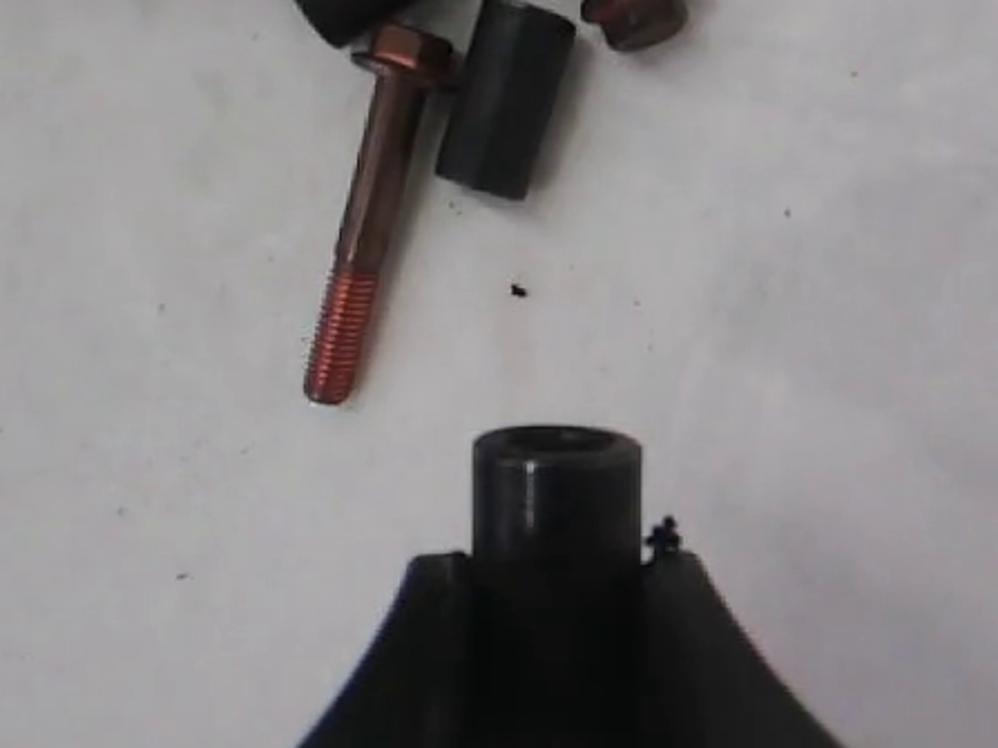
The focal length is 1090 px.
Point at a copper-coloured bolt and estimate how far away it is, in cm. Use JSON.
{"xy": [411, 61], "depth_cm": 19.9}
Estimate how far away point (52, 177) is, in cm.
23.2
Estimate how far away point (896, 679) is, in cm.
20.8
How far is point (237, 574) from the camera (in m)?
0.231
